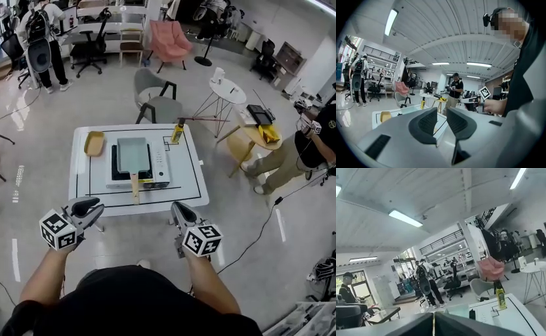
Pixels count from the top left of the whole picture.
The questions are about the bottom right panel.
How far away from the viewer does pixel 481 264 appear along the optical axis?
9.150ft

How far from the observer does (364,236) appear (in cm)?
221.3

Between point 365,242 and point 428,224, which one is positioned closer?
point 365,242

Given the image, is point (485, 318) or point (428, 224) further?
point (428, 224)

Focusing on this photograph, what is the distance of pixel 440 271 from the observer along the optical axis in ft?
10.08

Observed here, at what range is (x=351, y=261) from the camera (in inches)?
87.32

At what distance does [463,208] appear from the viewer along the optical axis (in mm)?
3340

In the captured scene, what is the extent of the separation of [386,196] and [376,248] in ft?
7.87

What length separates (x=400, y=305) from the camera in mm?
3493

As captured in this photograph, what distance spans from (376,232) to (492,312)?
10.489 ft

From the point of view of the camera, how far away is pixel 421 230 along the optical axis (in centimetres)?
362.7

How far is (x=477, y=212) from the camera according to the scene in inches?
136.32

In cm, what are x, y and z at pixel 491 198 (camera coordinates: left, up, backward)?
(-193.1, 210.6, -303.2)

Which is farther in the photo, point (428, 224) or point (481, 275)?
point (428, 224)

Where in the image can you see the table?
(516,319)

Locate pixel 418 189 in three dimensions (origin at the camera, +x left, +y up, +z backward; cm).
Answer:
(45.6, 139.6, -180.1)

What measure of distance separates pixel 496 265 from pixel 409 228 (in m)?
3.21

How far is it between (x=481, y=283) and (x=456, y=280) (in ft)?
4.53
